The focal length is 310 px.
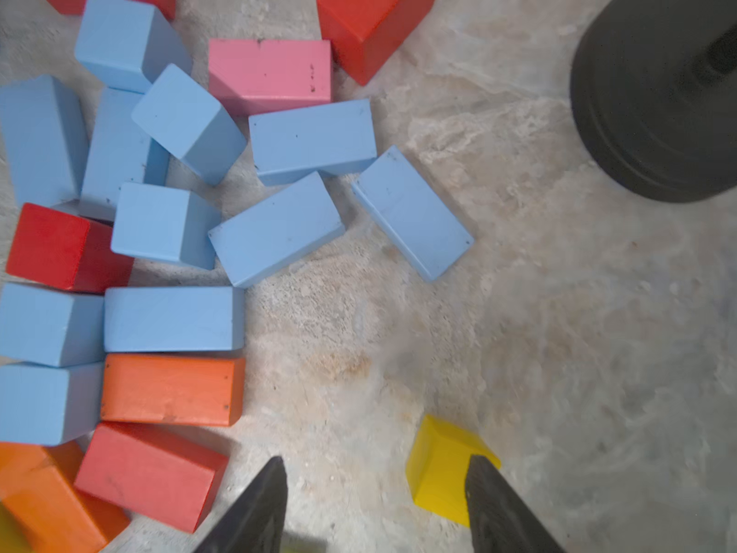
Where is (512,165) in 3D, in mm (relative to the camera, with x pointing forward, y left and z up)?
(176, -82, 58)

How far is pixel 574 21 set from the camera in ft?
0.60

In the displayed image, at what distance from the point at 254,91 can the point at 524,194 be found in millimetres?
153

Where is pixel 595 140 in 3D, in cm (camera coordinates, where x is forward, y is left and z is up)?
(16.7, -12.2, 6.7)

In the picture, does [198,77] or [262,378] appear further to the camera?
[198,77]

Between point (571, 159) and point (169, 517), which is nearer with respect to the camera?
point (169, 517)

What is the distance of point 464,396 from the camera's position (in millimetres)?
162

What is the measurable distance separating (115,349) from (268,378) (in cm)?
7.3

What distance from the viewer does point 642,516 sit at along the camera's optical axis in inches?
6.04

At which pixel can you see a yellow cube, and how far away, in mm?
[445, 469], 129 mm

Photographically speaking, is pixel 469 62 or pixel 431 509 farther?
pixel 469 62

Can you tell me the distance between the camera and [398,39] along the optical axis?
176mm

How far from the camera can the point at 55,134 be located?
0.17m

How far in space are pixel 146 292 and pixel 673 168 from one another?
0.27 meters

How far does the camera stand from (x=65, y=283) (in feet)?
0.46

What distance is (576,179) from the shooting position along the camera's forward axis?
174mm

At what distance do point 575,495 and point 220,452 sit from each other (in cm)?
18.8

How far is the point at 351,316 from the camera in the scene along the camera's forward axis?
0.550 ft
